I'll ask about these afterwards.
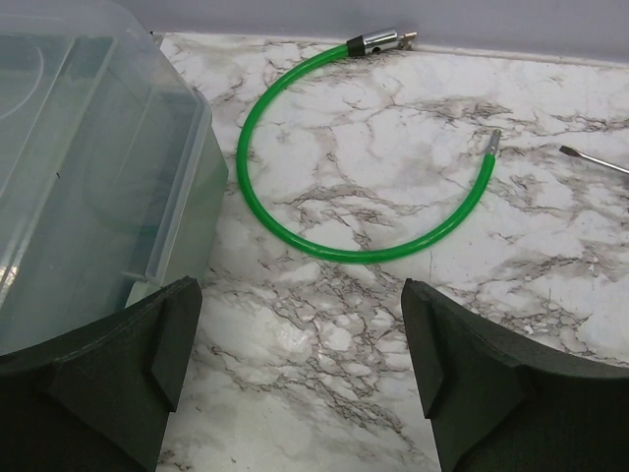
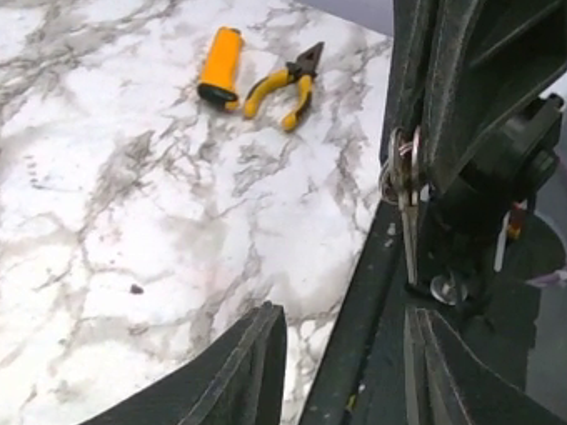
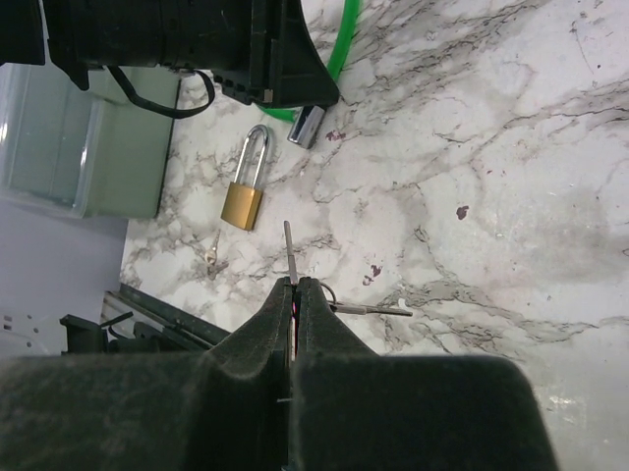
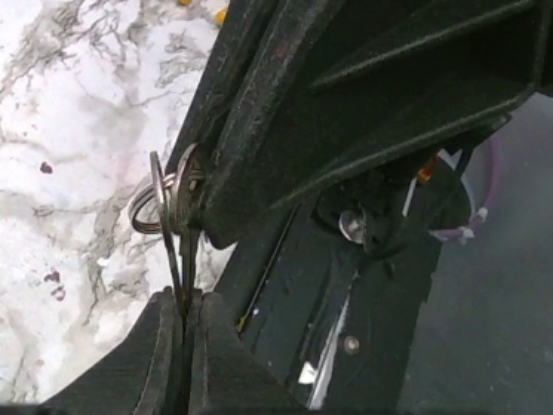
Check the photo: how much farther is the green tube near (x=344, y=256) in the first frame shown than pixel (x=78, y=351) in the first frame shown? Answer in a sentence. Depth difference is 12 inches.
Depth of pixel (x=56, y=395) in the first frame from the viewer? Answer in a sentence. Its depth is about 3 inches.
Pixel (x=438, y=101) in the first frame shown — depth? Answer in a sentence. The depth is 17 inches.
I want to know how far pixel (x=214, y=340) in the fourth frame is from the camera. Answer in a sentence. It's 4 inches away.
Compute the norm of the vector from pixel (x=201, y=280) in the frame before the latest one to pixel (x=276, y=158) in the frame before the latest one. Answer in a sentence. I'd say 8 inches.
